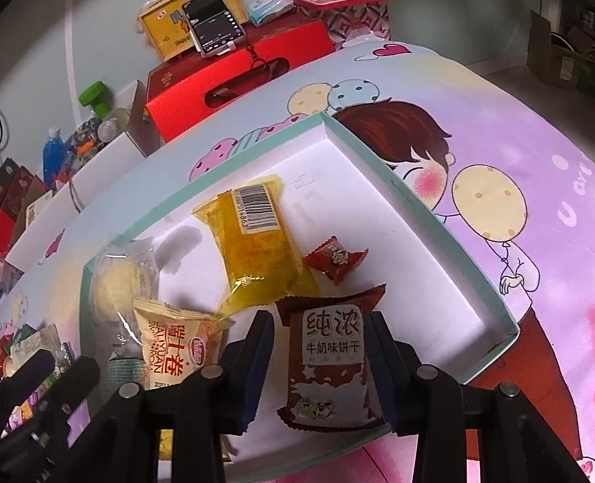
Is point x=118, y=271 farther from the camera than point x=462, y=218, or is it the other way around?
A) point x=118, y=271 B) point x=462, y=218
A
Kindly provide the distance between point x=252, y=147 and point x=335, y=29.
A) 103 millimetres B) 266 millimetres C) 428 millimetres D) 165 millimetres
C
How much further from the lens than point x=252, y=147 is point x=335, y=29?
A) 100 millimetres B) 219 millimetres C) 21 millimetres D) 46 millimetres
B
